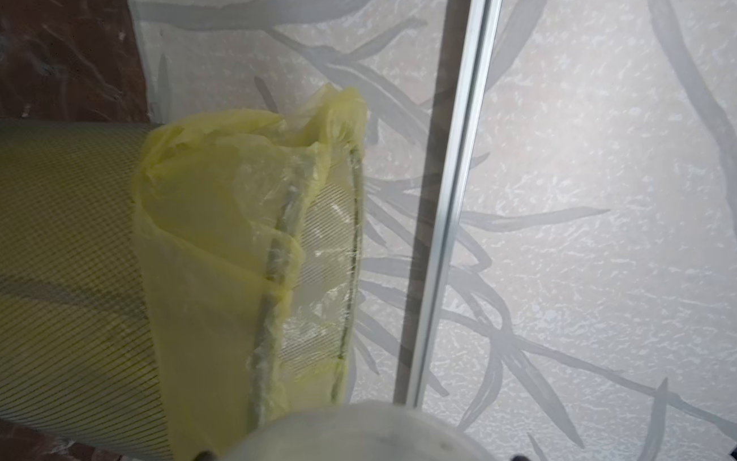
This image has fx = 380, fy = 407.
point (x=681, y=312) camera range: 53.5 centimeters
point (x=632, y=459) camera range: 67.6 centimeters
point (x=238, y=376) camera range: 15.4 centimeters
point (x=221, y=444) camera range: 16.2 centimeters
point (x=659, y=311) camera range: 54.2 centimeters
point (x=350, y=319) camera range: 41.6 centimeters
